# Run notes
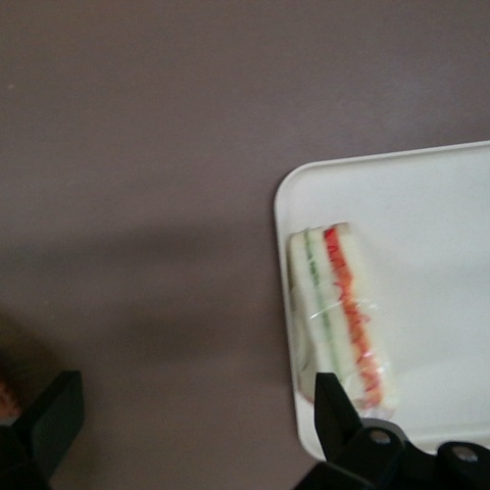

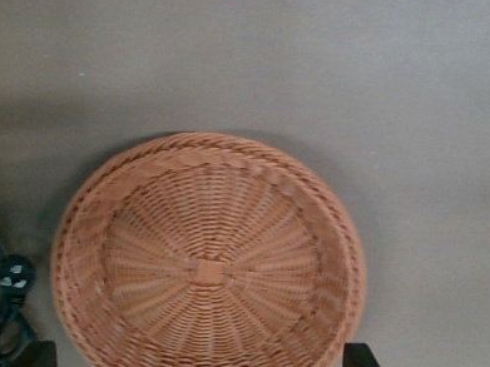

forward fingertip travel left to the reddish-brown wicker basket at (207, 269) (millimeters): 321
